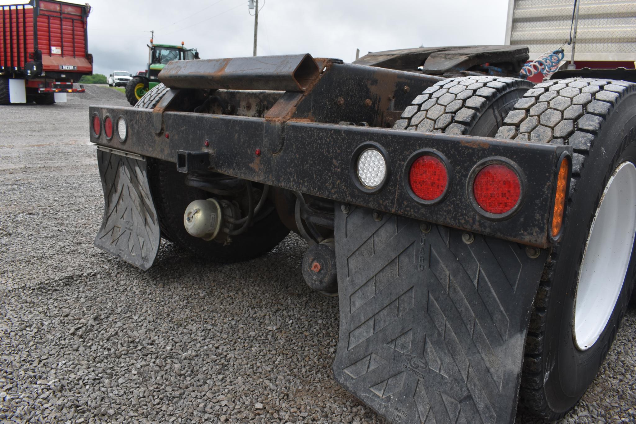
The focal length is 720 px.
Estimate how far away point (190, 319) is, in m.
3.586
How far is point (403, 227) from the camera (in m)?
2.764
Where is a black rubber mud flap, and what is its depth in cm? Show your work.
Pixel: (128, 209)
Opposite edges: (118, 154), (137, 266)
Size in pixels = √((137 − 118)² + (266 − 154)²) = 114 px
Real size ≈ 64.5 cm
Distance = focal length × real size ÷ size in pixels = 720 × 64.5 ÷ 114 = 407.4 cm
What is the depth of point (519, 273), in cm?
256.1
